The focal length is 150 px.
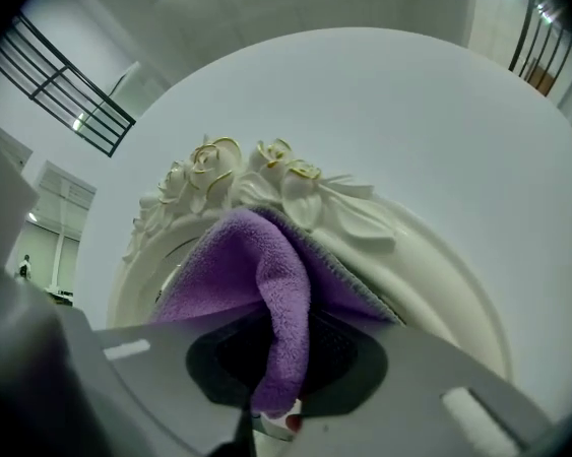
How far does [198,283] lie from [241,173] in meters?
0.084

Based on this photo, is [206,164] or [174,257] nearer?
[206,164]

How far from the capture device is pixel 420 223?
0.074 meters

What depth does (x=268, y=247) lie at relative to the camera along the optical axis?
95 millimetres

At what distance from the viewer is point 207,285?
9.1 cm

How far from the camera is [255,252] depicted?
0.096m

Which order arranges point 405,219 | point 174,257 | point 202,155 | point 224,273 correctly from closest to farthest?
point 405,219 → point 224,273 → point 202,155 → point 174,257

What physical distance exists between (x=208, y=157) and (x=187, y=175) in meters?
0.030

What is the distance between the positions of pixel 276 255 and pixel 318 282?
0.032 m

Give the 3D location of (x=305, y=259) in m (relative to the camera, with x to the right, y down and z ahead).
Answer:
(0.012, 0.020, 0.096)

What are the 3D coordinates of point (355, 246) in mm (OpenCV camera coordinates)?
(39, 10, 82)

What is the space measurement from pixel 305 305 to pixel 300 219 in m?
0.051

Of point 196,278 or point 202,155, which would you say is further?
point 202,155

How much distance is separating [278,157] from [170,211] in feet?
0.423

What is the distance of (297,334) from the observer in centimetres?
7.6

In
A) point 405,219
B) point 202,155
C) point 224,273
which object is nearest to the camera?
point 405,219

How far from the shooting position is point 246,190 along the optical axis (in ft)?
0.361

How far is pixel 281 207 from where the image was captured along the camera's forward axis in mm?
101

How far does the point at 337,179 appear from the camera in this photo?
3.58 inches

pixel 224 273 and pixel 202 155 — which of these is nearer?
pixel 224 273

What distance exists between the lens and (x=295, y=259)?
0.094m

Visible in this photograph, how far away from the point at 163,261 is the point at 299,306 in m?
0.184

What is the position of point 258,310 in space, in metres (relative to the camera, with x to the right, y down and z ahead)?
(-0.016, 0.047, 0.083)
